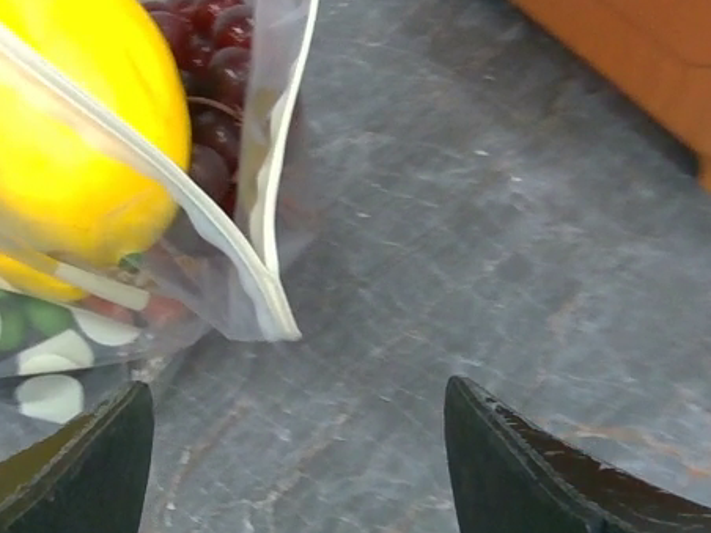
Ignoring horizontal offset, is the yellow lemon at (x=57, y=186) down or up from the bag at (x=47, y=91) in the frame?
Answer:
down
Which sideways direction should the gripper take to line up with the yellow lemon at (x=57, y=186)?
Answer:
left
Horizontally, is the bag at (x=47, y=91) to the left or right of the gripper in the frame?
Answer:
left
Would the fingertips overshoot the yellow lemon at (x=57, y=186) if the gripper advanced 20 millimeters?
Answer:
no
